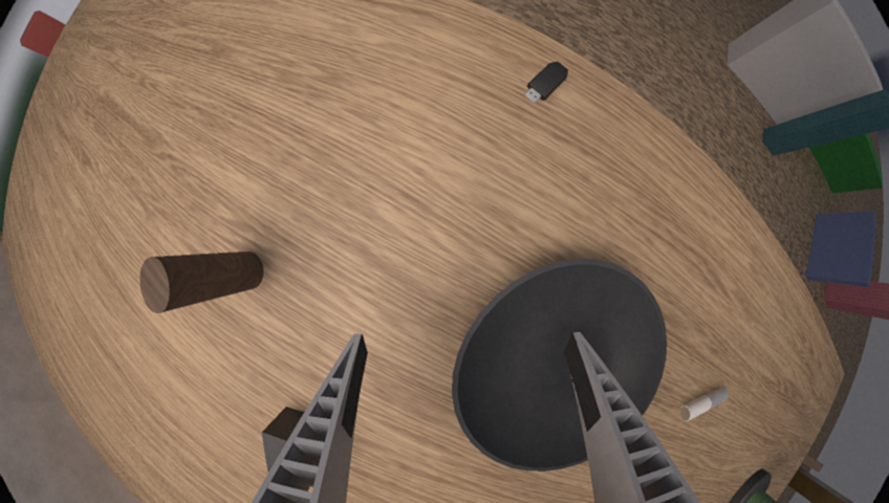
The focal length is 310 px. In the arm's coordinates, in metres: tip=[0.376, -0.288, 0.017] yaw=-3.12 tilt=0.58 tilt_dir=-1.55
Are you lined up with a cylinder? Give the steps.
Cylinder: at (197, 278)
Where the gripper would land: (460, 310)
Error right in the image ≈ -0.124 m
Error up in the image ≈ 0.023 m
Image right, in the arm's axes = (cos(yaw), sin(yaw)) = (cos(-3.12), sin(-3.12)) = (-1.000, -0.022)
Image up, in the arm's axes = (-sin(yaw), cos(yaw)) = (0.022, -1.000)
Move = error right * image right + error up * image up = -0.124 * (-1.000, -0.022) + 0.023 * (0.022, -1.000) = (0.125, -0.020) m
Target = tip + move = (0.376, -0.288) + (0.125, -0.020) = (0.501, -0.308) m
Distance to move = sqrt(0.125^2 + (-0.020)^2) = 0.127 m
Lined up (within 0.02 m)? 0.127 >= 0.02, so no
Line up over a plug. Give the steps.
Plug: at (546, 82)
Where the gripper would land: (460, 310)
Error right in the image ≈ 0.053 m
Error up in the image ≈ 0.138 m
Image right, in the arm's axes = (cos(yaw), sin(yaw)) = (cos(-3.12), sin(-3.12)) = (-1.000, -0.022)
Image up, in the arm's axes = (-sin(yaw), cos(yaw)) = (0.022, -1.000)
Move = error right * image right + error up * image up = 0.053 * (-1.000, -0.022) + 0.138 * (0.022, -1.000) = (-0.050, -0.139) m
Target = tip + move = (0.376, -0.288) + (-0.050, -0.139) = (0.326, -0.427) m
Distance to move = sqrt((-0.050)^2 + (-0.139)^2) = 0.148 m
Lined up before moving (within 0.02 m)? 0.148 >= 0.02, so no
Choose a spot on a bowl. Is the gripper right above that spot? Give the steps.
Bowl: at (530, 366)
Where the gripper would land: (460, 310)
Error right in the image ≈ 0.042 m
Error up in the image ≈ -0.034 m
Image right, in the arm's axes = (cos(yaw), sin(yaw)) = (cos(-3.12), sin(-3.12)) = (-1.000, -0.022)
Image up, in the arm's axes = (-sin(yaw), cos(yaw)) = (0.022, -1.000)
Move = error right * image right + error up * image up = 0.042 * (-1.000, -0.022) + (-0.034) * (0.022, -1.000) = (-0.043, 0.033) m
Target = tip + move = (0.376, -0.288) + (-0.043, 0.033) = (0.333, -0.255) m
Distance to move = sqrt((-0.043)^2 + 0.033^2) = 0.054 m
Lined up (within 0.02 m)? 0.054 >= 0.02, so no
